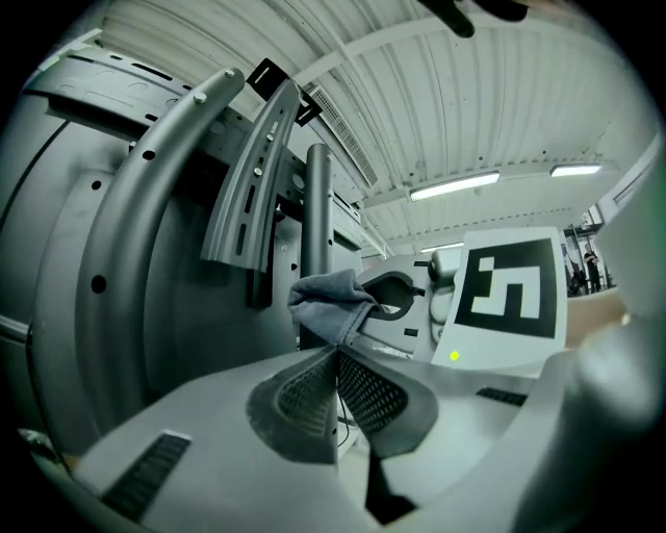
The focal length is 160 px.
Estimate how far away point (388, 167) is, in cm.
172.7
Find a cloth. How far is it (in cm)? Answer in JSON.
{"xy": [331, 302], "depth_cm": 15.2}
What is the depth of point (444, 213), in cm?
261.5
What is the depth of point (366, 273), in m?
0.179
